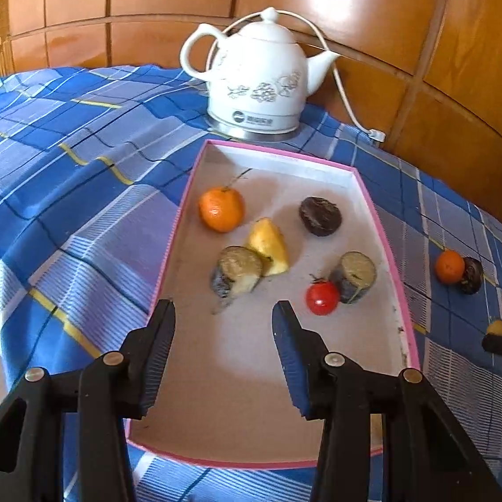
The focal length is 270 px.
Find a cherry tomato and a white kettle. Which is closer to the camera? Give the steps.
Cherry tomato: pixel (322, 297), depth ≈ 18.3 cm
White kettle: pixel (260, 77), depth ≈ 31.1 cm
Comparison: 18.3 < 31.1
Answer: cherry tomato
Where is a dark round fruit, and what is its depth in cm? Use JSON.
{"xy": [321, 217], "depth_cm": 24.2}
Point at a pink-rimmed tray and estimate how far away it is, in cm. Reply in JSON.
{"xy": [357, 229], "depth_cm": 26.5}
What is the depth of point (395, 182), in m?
0.364
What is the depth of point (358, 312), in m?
0.200
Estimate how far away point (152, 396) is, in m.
0.072
